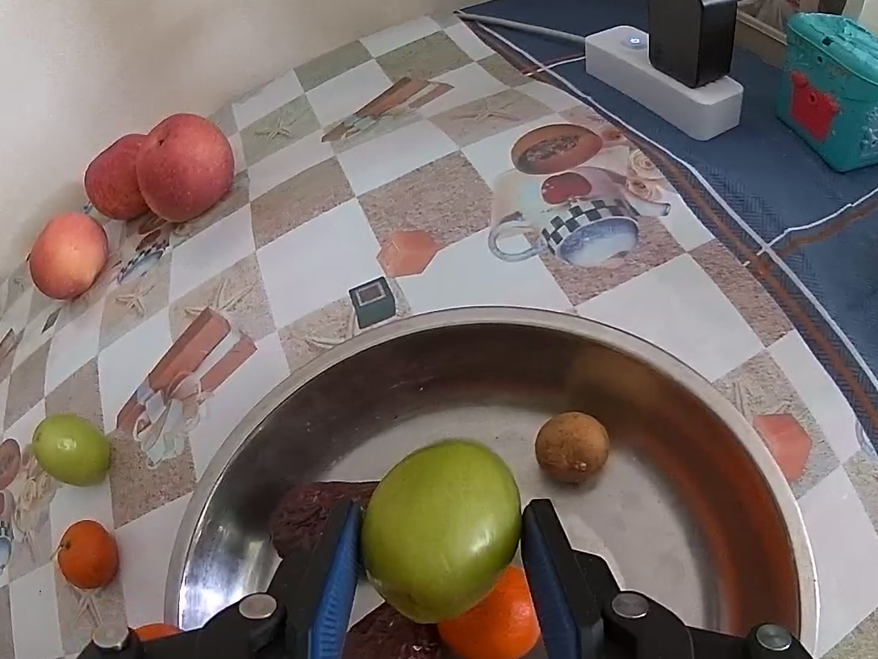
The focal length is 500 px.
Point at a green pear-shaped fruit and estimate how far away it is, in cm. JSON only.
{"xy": [441, 525], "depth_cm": 10.7}
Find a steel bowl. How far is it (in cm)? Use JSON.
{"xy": [691, 514], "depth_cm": 16.0}
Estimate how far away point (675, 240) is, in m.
0.217
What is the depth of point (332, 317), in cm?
24.3
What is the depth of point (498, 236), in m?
0.239
